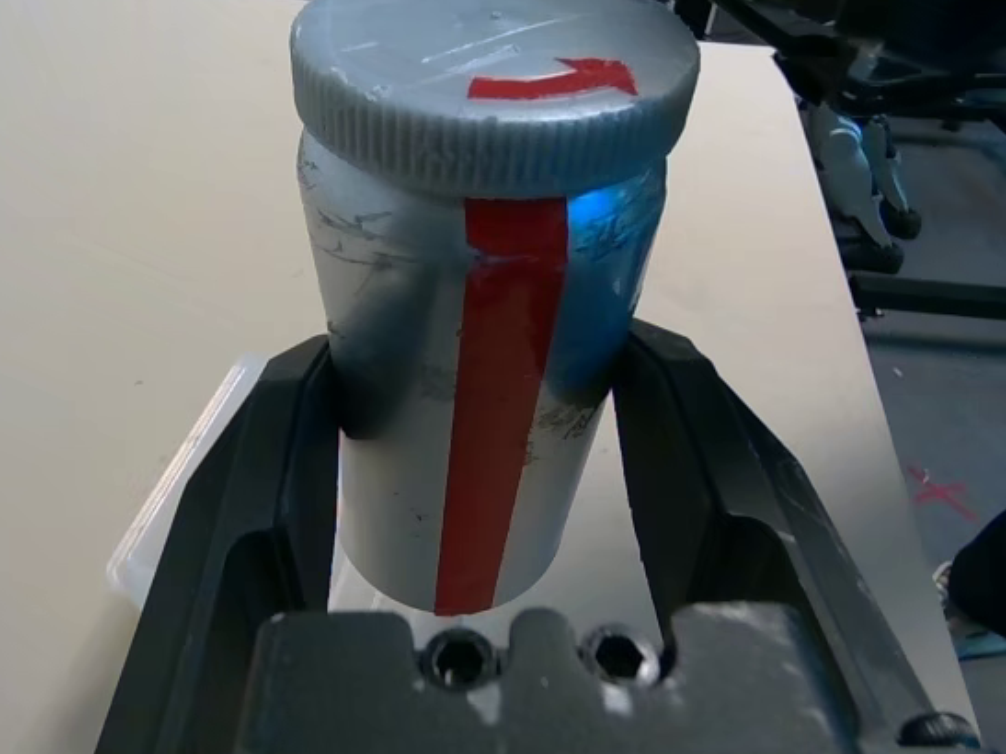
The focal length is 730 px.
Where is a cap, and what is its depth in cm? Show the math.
Position in the image: (460, 78)
Endpoints: (295, 79), (696, 79)
Size in pixels = 696 - 295 = 401 px
Actual size: about 4.6 cm
Depth = focal length * actual size / size in pixels = 730 * 4.6 / 401 = 8.4 cm
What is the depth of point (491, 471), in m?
0.110
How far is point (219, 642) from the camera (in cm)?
7.2
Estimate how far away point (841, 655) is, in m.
0.064
